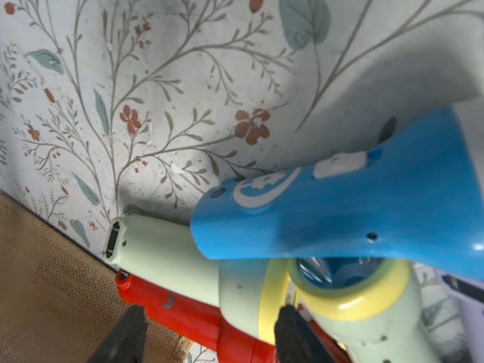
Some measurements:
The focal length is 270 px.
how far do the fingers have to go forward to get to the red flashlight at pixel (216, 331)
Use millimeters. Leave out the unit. 46
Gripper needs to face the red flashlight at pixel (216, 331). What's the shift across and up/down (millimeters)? right by 1, down by 74
